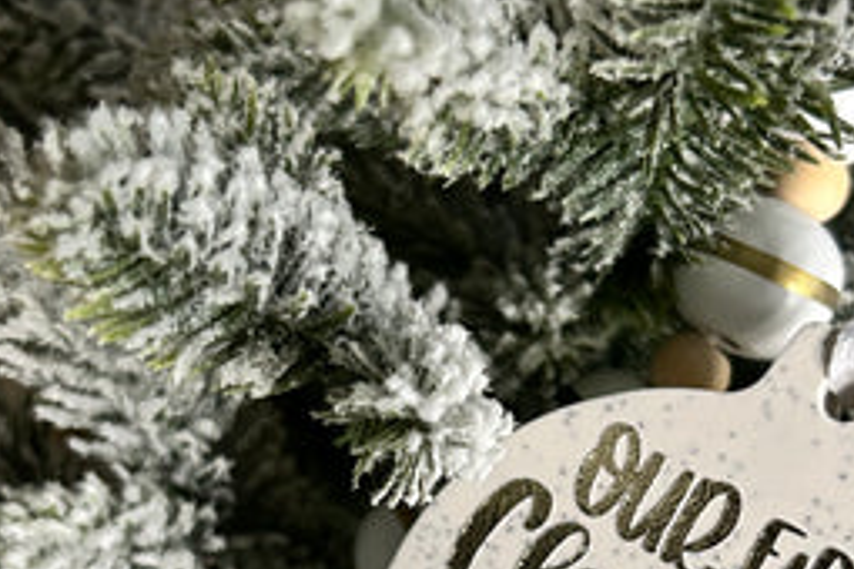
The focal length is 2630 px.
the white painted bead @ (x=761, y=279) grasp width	2 cm
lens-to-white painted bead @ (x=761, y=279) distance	33 cm
